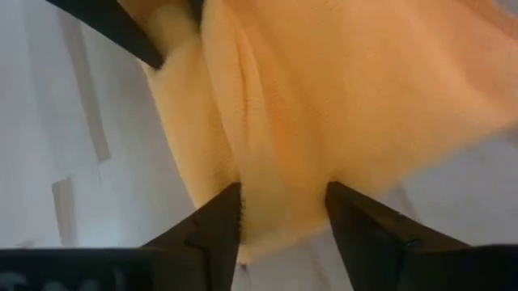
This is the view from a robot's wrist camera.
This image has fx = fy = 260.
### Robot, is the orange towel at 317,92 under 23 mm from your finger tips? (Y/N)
N

